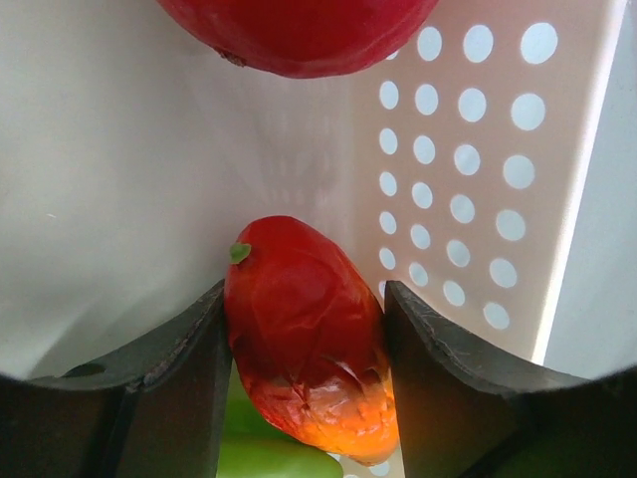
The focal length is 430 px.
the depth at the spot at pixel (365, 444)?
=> Looking through the camera, the spot at pixel (365, 444) is about 0.128 m away.
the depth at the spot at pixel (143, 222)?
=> Looking through the camera, the spot at pixel (143, 222) is about 0.127 m away.
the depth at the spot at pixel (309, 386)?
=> Looking through the camera, the spot at pixel (309, 386) is about 0.116 m away.
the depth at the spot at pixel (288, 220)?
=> Looking through the camera, the spot at pixel (288, 220) is about 0.131 m away.
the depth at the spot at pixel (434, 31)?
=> Looking through the camera, the spot at pixel (434, 31) is about 0.112 m away.
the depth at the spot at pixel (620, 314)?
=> Looking through the camera, the spot at pixel (620, 314) is about 0.403 m away.
